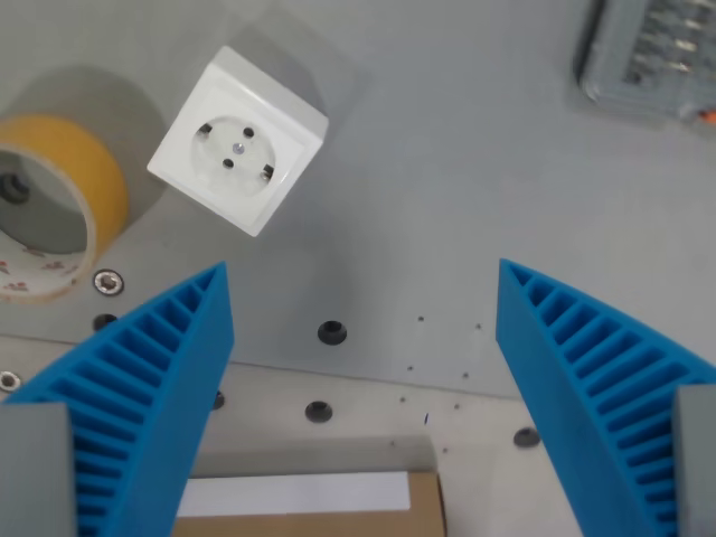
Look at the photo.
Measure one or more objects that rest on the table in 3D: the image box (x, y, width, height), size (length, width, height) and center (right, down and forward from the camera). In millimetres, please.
- white power socket: [148, 47, 180, 189]; [63, 61, 50]; [-57, -65, 340] mm

